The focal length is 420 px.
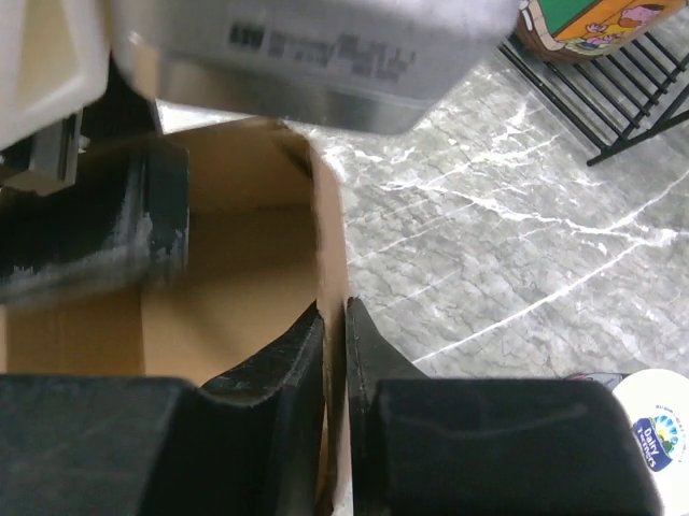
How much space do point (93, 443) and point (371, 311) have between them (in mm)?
237

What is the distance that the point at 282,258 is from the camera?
213 mm

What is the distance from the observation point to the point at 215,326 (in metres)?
0.22

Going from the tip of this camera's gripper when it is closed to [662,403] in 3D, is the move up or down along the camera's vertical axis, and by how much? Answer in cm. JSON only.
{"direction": "down", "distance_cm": 5.9}

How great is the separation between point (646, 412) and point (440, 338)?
0.372ft

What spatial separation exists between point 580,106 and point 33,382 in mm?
358

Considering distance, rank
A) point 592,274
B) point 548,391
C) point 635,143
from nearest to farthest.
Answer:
point 548,391 < point 635,143 < point 592,274

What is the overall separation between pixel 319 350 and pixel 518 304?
0.21m

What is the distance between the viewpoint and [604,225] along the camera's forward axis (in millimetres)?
302

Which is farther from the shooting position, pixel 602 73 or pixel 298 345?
pixel 602 73

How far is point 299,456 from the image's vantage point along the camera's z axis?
3.47 inches

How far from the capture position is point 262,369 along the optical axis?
8.4 centimetres

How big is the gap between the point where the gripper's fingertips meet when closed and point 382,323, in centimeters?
12.1

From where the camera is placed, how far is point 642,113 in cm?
30.4

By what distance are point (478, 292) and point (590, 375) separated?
0.08 meters

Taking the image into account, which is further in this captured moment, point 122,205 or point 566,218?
point 566,218

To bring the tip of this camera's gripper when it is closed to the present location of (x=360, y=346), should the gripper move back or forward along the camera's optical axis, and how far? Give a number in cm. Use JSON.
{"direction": "back", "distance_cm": 5.2}

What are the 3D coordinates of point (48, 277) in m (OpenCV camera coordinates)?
(-0.058, 0.004, 0.080)

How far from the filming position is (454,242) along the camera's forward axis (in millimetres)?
280

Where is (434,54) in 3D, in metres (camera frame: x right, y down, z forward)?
(0.011, -0.028, 0.058)

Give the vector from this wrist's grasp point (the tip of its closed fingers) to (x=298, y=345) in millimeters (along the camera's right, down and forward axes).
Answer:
(-7, 3, -51)

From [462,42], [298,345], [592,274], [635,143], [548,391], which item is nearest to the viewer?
[548,391]

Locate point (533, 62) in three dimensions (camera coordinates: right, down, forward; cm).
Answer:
(13.2, -14.1, 30.5)

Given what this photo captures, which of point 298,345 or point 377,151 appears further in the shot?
point 377,151

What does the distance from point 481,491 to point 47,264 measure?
0.09 meters

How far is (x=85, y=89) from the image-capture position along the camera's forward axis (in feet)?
0.21

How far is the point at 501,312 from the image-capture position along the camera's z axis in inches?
10.99
